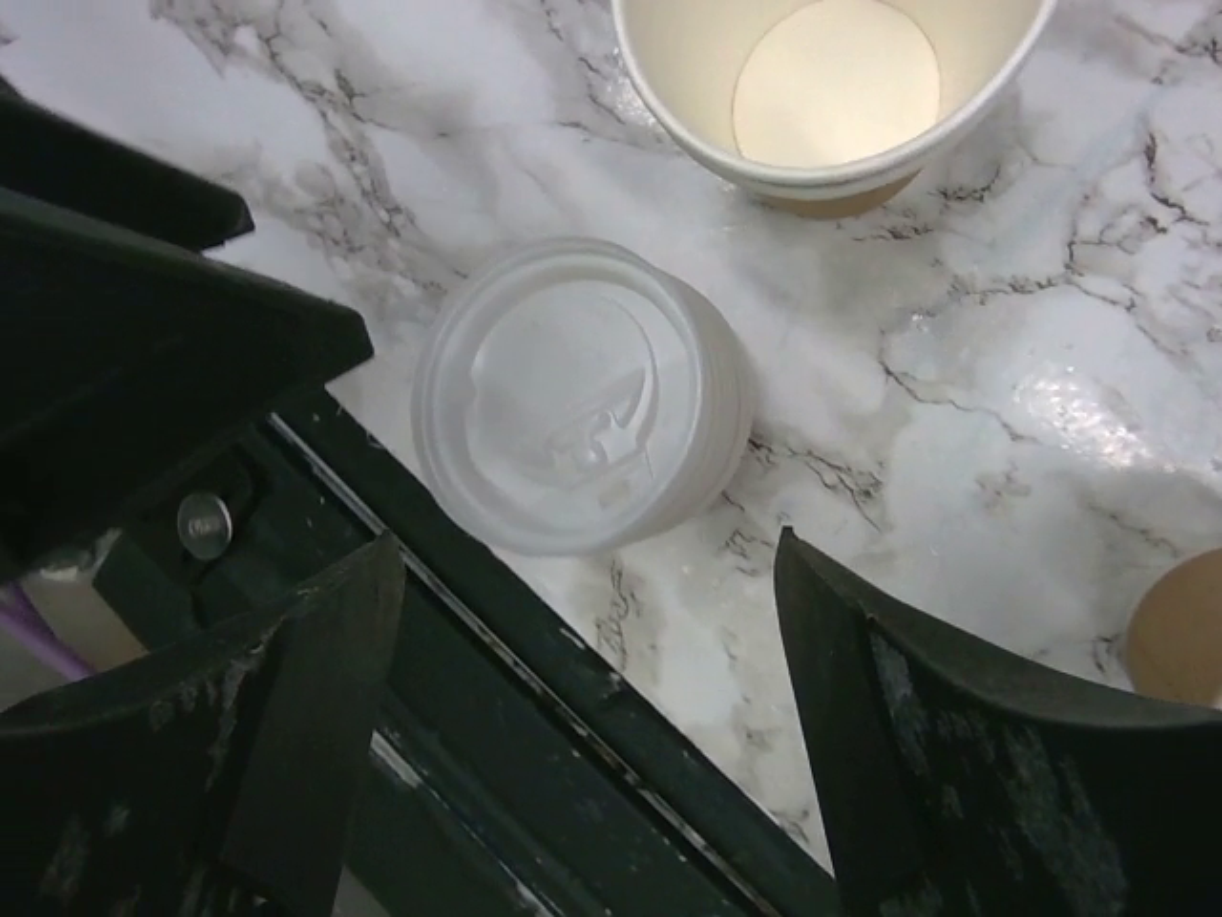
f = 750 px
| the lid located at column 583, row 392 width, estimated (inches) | 4 |
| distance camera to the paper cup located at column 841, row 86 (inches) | 9 |
